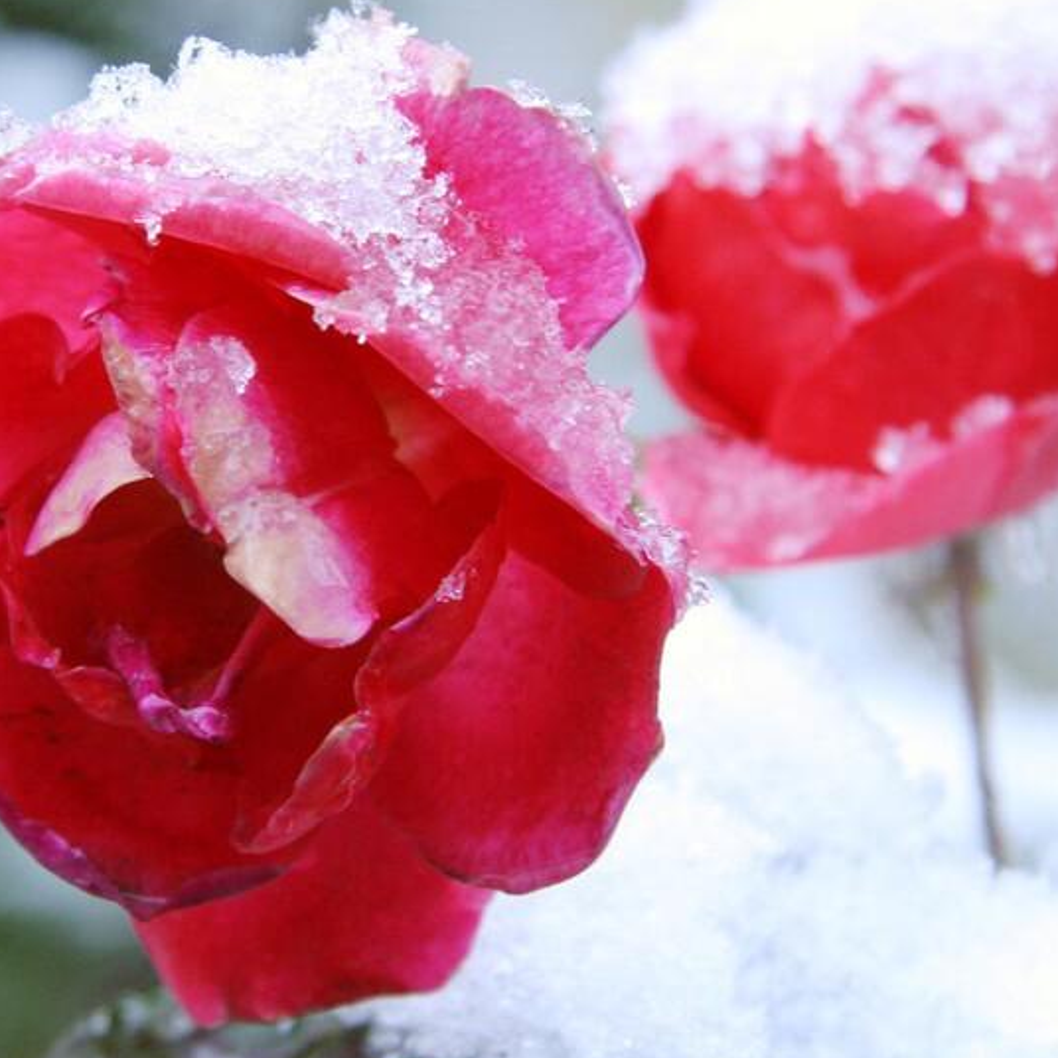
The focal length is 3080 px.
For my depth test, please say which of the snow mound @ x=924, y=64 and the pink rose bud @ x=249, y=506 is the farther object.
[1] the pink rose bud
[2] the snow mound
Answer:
2
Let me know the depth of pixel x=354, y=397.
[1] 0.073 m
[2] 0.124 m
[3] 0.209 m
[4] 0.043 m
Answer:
3
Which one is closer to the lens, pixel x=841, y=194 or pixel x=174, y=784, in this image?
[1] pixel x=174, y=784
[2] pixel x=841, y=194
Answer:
1
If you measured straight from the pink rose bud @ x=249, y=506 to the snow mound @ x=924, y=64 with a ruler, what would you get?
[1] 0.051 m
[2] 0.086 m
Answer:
2
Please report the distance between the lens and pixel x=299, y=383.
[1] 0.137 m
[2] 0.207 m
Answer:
2
